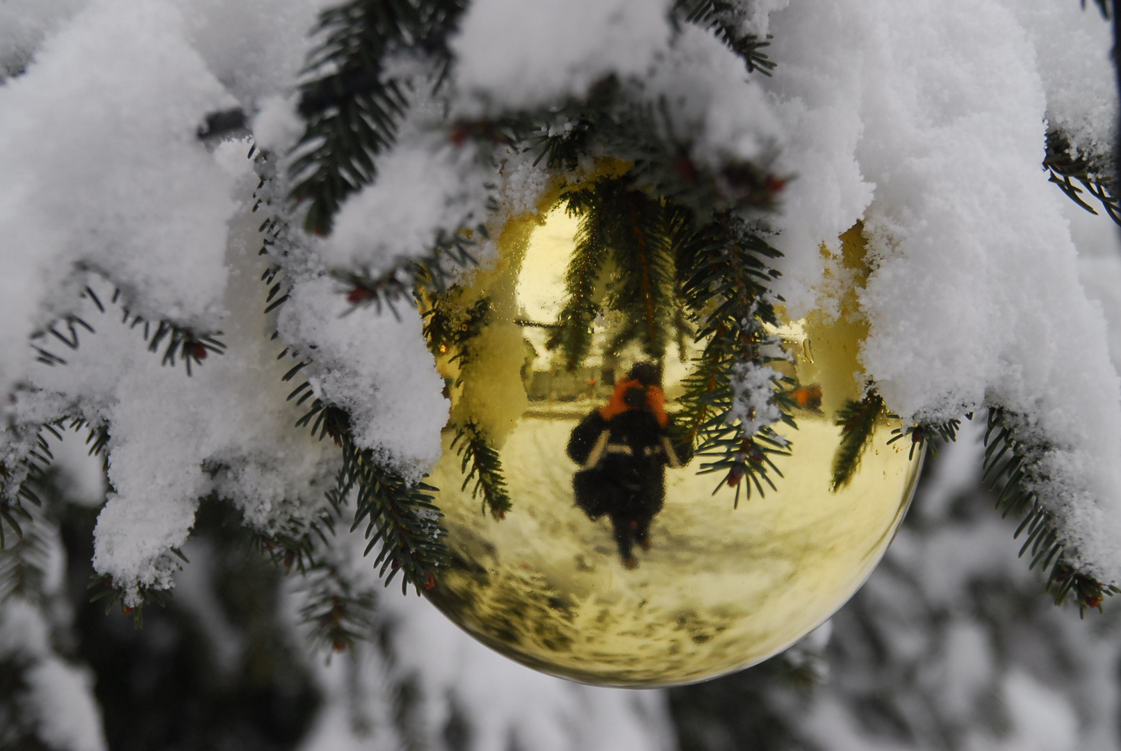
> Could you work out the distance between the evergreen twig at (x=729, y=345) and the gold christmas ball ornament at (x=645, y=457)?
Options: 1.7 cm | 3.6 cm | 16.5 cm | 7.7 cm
3.6 cm
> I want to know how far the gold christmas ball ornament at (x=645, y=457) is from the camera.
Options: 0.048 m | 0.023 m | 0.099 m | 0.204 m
0.204 m
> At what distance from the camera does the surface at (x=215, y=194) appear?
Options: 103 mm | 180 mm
180 mm
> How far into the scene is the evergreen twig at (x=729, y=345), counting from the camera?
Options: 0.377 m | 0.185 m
0.185 m
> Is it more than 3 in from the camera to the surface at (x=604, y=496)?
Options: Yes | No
Yes
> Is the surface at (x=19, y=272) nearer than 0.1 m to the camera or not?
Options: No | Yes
No
